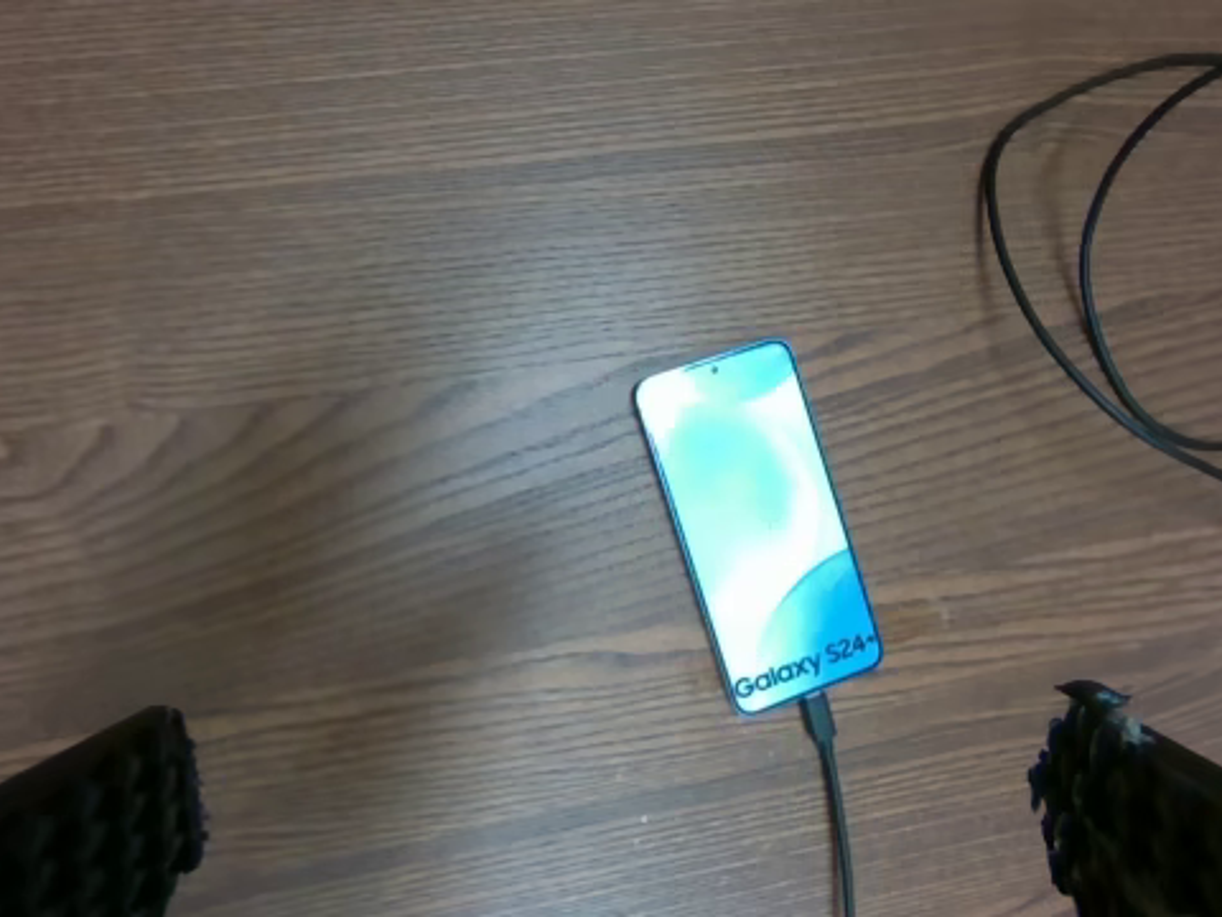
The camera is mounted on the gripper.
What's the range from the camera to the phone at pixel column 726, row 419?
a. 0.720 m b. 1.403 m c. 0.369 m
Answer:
c. 0.369 m
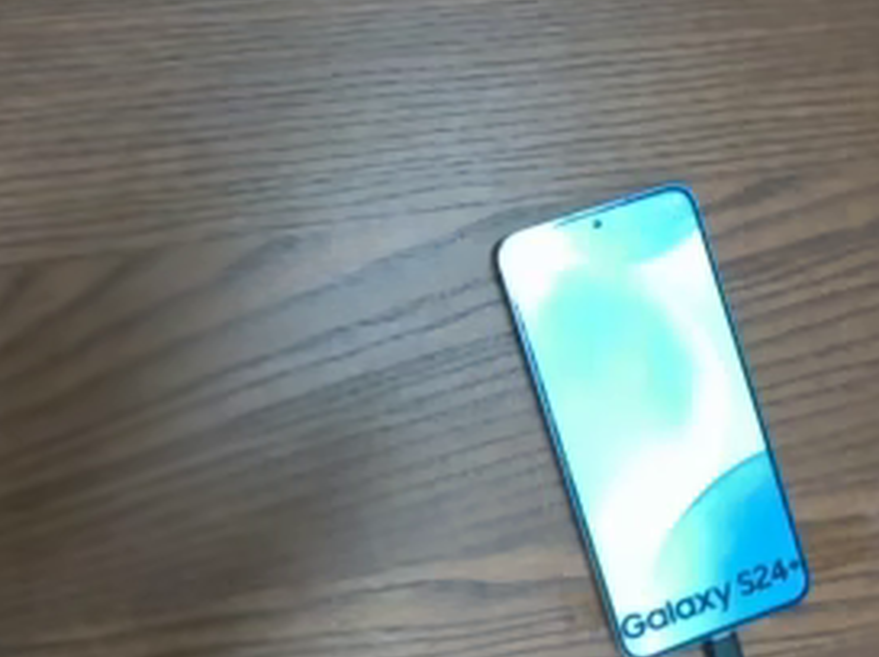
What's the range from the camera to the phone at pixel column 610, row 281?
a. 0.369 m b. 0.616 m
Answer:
a. 0.369 m
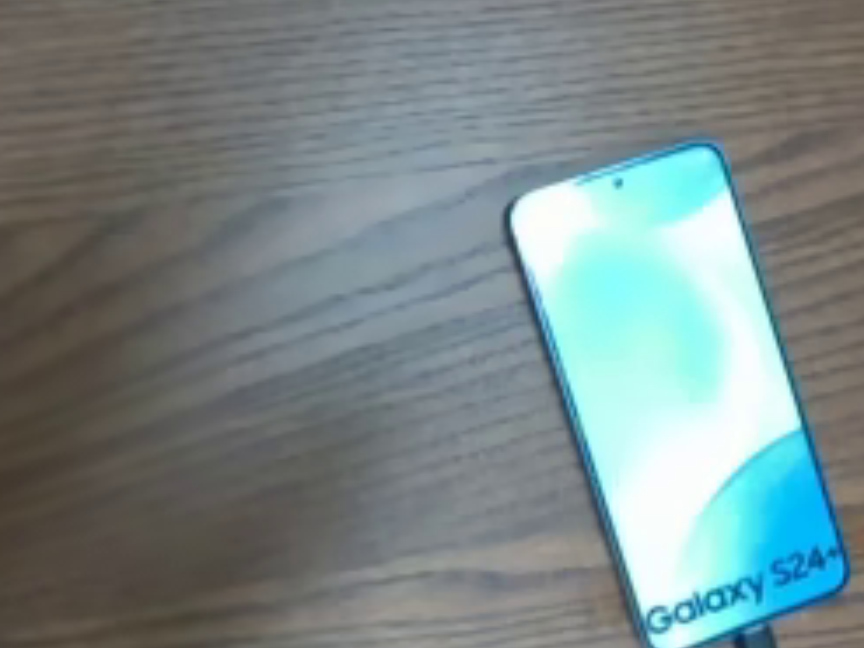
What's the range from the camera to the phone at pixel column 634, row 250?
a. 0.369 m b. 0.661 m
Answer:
a. 0.369 m
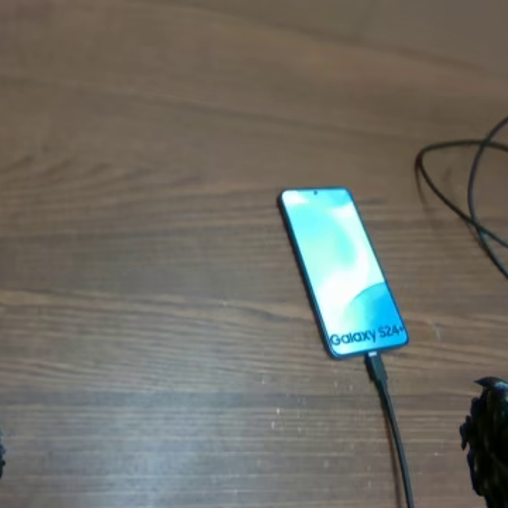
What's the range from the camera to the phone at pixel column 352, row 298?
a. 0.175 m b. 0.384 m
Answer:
b. 0.384 m
